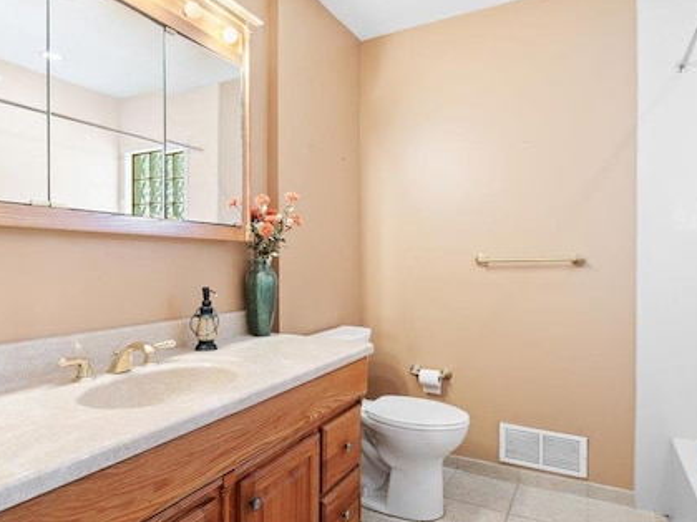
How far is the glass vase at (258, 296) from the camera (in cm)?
184.8
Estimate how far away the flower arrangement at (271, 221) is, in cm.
187.8
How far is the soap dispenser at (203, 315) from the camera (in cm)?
159.1
